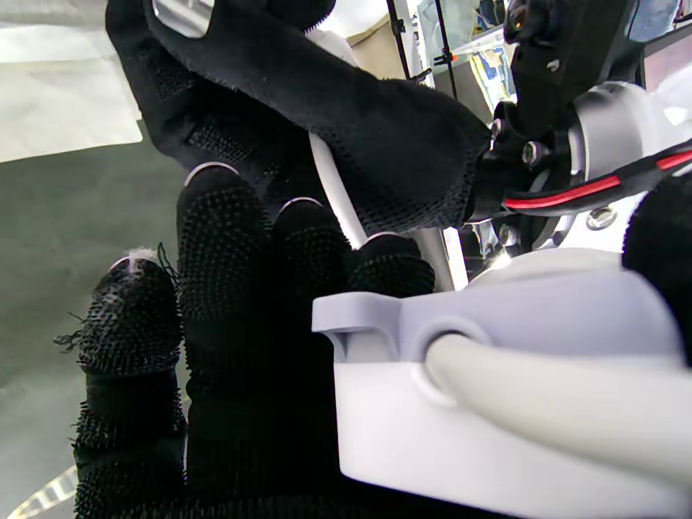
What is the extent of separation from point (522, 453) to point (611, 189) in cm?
11.7

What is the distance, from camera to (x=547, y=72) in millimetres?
151

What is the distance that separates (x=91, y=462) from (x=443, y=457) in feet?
0.27

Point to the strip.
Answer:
(493, 403)

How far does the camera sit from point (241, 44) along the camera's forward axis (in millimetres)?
112

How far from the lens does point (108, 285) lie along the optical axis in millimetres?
91

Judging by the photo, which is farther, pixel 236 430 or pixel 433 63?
pixel 433 63

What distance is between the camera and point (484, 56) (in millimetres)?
2512

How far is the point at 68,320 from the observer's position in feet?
1.83

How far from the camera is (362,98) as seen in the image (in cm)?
13.3

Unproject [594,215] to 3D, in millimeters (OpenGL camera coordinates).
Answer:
(94, 17, -153)

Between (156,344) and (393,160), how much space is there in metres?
0.10

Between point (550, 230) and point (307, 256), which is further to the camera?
point (550, 230)

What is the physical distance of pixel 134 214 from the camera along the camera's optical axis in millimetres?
650

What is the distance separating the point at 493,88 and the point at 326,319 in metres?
2.85

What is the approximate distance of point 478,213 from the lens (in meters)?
0.17

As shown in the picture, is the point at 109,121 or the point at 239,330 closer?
the point at 239,330

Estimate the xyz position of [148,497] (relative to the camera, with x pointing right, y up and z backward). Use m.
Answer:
(-0.045, -0.054, -0.087)
